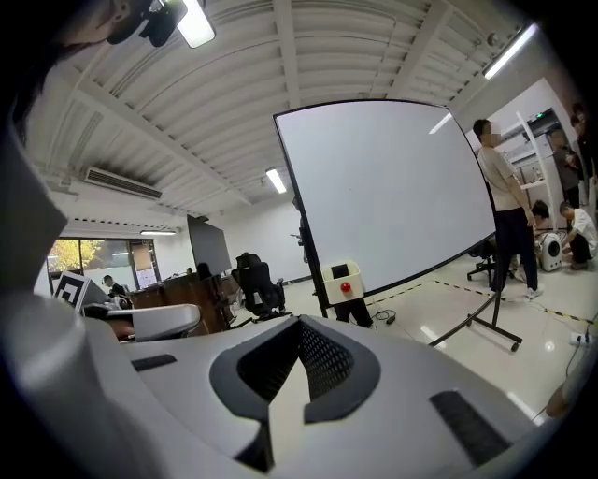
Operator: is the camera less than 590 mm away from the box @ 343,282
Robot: Yes
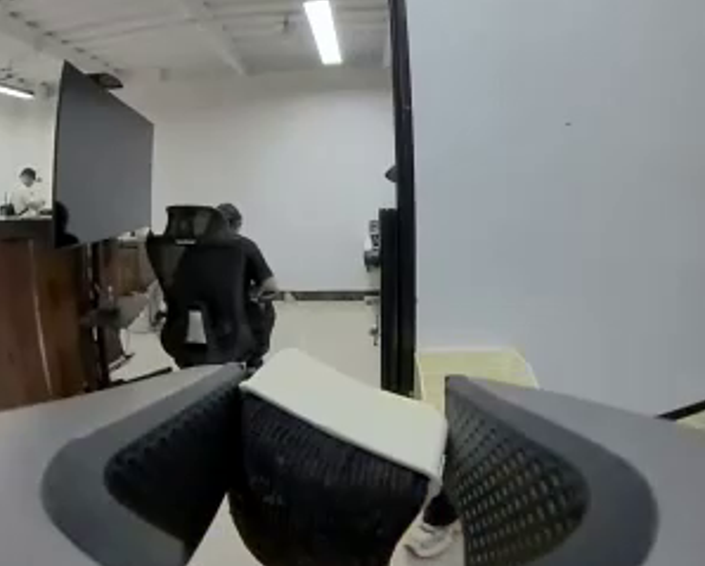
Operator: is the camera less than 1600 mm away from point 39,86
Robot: No
